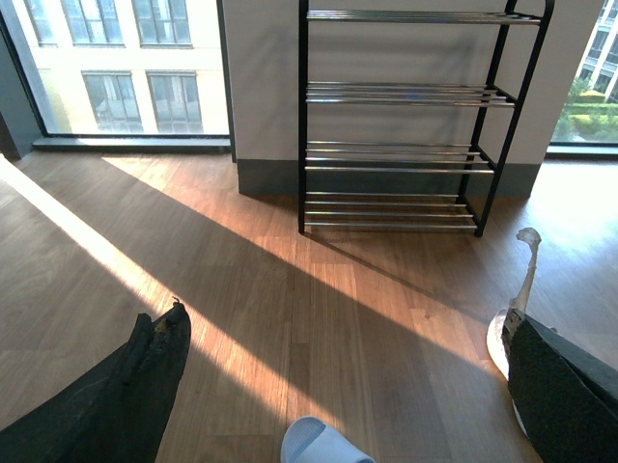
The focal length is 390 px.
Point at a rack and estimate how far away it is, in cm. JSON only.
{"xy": [329, 209], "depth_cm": 112.4}
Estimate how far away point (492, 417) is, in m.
0.61
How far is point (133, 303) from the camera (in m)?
0.81
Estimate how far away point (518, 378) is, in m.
0.09
